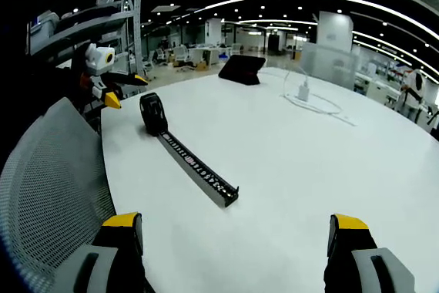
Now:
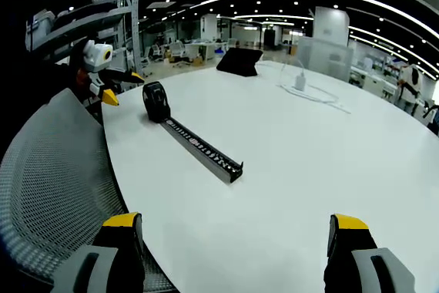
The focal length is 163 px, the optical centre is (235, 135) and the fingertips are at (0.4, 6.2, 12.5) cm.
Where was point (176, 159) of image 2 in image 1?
[171, 178]
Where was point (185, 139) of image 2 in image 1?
[181, 157]
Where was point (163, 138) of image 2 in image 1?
[159, 153]
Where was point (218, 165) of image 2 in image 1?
[213, 188]
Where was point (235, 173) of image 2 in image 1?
[230, 197]
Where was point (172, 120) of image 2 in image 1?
[168, 134]
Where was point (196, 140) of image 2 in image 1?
[192, 159]
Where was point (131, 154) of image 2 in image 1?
[127, 167]
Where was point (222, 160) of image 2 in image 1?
[218, 183]
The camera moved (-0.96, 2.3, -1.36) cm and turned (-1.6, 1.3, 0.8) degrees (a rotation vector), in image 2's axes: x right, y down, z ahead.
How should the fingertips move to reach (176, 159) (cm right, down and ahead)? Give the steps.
Match in image 1: (171, 178)
Lens distortion: too large to triangulate
Depth by eye ≈ 24.8 cm
Right of the camera ≈ -9.4 cm
Down from the camera ≈ 3.8 cm
Offset = (right, down, depth) − fingertips = (-9.4, 3.8, 24.8) − (0.4, 6.2, 12.5) = (-9.8, -2.4, 12.3) cm
Is that point where the fingertips would close? no
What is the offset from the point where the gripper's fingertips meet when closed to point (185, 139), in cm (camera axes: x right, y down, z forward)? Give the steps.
Match in image 1: (181, 157)
Lens distortion: small
Corrected for the turn = (181, 157) rotated by (1.6, -1.3, -0.8) degrees = (177, 153)
Parallax in y = 153 − 139 = 14 px
Pixels from centre = 153 − 135 = 18 px
Depth = (focal length × move down − pixels from centre × move ahead) / parallax = (163 × 2.3 − 18 × (-1.36)) / 14 = (374.9 − (-24.48)) / 14 = 399.38 / 14 = 28.5 cm
Right of the camera ≈ -9.0 cm
Down from the camera ≈ 0.8 cm
Offset = (right, down, depth) − fingertips = (-9.0, 0.8, 28.5) − (0.4, 6.2, 12.5) = (-9.4, -5.4, 16.0) cm
Is that point where the fingertips would close? no
